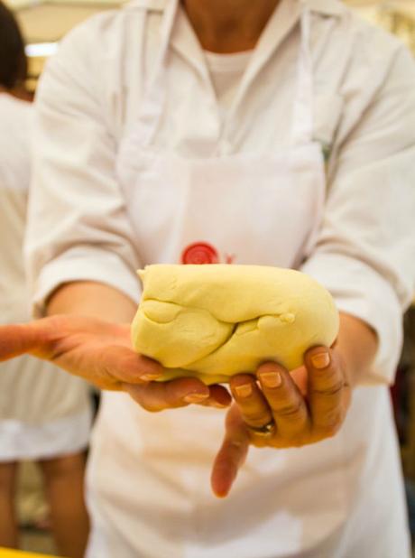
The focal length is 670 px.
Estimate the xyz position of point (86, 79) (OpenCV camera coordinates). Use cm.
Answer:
(-19, -31, 106)

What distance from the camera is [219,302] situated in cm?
61

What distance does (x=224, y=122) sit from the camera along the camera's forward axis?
105cm

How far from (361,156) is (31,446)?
1.30 metres

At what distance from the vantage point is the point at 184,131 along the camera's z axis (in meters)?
1.04

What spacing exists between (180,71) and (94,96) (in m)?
0.15

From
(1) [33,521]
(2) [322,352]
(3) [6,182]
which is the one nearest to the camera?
(2) [322,352]

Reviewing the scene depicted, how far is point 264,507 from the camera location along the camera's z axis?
1.04 meters

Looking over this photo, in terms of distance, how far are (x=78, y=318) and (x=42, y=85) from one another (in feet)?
1.64

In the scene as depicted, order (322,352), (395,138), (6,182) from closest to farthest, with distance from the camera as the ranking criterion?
1. (322,352)
2. (395,138)
3. (6,182)

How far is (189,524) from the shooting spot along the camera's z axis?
105 centimetres

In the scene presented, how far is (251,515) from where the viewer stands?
3.43 ft

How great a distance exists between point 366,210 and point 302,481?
1.39ft

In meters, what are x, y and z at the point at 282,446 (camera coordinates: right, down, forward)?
(0.09, 0.19, 0.78)

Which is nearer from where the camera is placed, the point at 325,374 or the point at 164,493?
the point at 325,374

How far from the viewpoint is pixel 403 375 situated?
2.45 metres

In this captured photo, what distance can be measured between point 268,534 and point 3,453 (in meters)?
1.02

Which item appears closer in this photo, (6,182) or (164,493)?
(164,493)

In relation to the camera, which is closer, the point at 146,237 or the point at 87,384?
the point at 146,237

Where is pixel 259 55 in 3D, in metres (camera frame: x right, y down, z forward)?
(0.08, -0.34, 1.04)

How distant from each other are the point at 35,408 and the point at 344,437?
3.54 ft

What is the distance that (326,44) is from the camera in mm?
1050

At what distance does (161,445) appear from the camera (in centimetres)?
106
